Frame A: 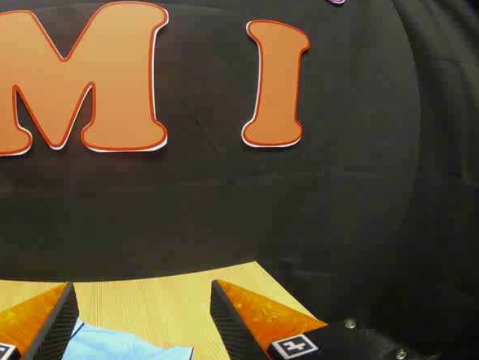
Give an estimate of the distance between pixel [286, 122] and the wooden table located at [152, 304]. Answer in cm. approx. 52.8 cm
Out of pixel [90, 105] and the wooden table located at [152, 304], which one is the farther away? the wooden table located at [152, 304]
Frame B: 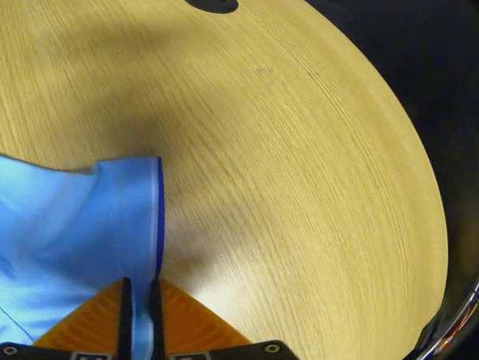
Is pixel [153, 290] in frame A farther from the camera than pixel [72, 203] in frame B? yes
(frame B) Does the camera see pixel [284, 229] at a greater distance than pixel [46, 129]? yes
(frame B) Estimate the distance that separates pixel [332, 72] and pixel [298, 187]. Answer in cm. approx. 15.2 cm
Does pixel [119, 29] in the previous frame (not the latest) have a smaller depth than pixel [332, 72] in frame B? no
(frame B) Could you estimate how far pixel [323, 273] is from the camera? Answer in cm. approx. 19.2 cm
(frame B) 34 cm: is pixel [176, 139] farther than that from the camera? no
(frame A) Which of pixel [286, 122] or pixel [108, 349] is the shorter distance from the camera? pixel [108, 349]
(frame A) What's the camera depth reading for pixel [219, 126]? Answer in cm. approx. 49.7 cm
